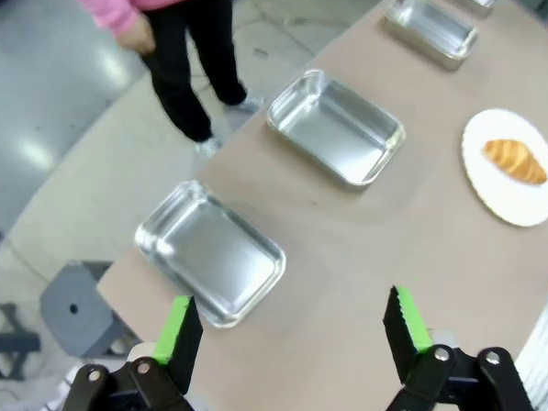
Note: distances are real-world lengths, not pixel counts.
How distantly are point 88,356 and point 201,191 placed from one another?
841 millimetres

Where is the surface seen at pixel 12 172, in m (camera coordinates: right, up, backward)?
(-1.598, 0.209, -1.585)

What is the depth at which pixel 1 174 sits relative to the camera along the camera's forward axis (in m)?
1.586

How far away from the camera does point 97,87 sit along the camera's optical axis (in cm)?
170.9

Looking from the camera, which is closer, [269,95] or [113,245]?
[113,245]

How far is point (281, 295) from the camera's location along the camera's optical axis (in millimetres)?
450

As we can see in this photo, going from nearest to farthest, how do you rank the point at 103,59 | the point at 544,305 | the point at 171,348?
the point at 171,348
the point at 544,305
the point at 103,59

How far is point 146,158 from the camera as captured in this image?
5.118 ft

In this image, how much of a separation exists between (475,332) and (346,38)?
0.567 metres

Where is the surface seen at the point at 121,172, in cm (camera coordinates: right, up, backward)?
(-76.2, 16.6, -154.5)

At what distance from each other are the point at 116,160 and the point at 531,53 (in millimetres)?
1754

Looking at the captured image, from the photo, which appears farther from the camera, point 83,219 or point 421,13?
point 83,219

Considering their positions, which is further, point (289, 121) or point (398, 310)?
point (289, 121)

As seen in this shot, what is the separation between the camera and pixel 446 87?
0.545m

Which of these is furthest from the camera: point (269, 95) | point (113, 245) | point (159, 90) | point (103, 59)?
point (103, 59)

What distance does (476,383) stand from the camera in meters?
0.081

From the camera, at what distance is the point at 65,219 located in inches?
58.71

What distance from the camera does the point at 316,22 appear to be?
5.734 feet

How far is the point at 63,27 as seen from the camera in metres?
1.923

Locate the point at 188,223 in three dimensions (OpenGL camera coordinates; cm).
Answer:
(-12.6, -2.6, -48.2)

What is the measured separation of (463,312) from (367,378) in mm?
174

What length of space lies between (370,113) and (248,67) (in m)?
1.358

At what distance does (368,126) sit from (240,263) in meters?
0.292
